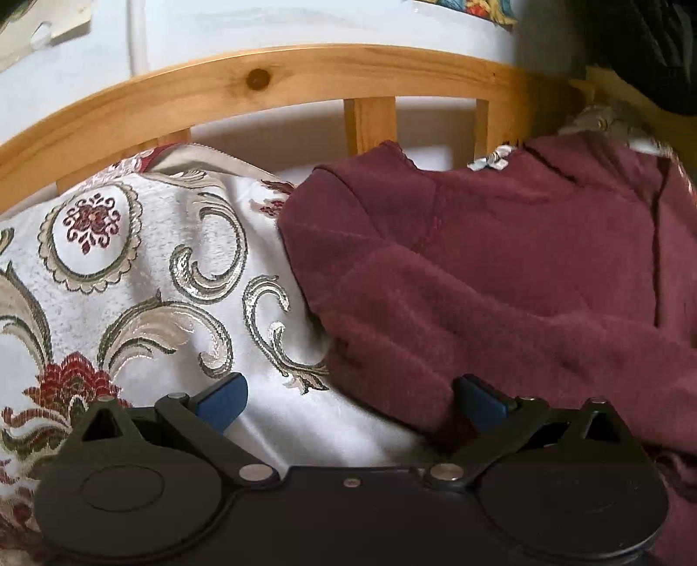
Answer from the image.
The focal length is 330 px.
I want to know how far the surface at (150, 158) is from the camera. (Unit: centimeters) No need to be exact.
18 cm
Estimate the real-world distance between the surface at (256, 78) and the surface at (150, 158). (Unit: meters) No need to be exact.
0.10 m
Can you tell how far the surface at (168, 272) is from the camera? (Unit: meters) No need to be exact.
0.15 m
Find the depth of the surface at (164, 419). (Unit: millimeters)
77 mm
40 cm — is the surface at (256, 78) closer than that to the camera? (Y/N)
Y
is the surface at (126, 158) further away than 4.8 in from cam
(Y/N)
Y
